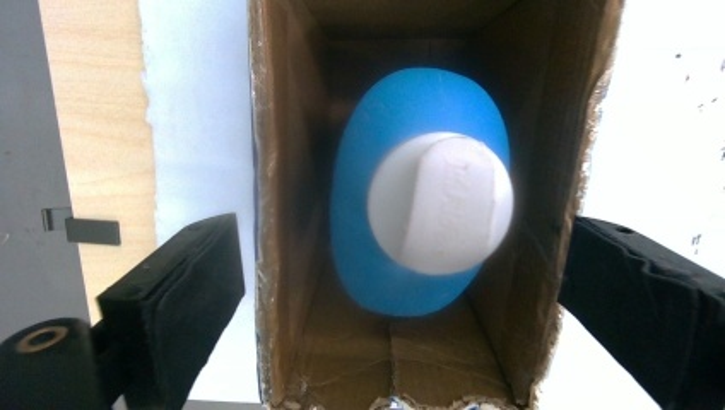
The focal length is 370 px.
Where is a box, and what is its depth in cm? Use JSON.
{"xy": [346, 357], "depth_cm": 15.9}
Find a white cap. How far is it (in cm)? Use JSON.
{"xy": [442, 192], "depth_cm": 7.4}
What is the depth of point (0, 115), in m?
0.939
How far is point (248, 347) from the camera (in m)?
0.313
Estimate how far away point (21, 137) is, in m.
0.948
